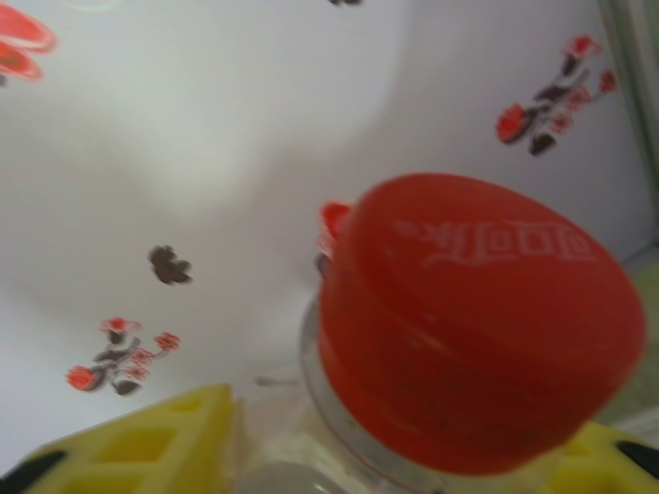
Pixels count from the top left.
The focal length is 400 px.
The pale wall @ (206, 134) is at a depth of 31 centimeters.
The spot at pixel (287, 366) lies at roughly 44 centimeters from the camera.
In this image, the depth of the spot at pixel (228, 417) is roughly 8 centimeters.
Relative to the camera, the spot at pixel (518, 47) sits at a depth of 32 centimeters.
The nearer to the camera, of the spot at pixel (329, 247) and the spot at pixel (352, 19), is the spot at pixel (352, 19).
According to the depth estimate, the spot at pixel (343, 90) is 31 centimeters from the camera.
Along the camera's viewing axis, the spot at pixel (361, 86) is 31 centimeters out.
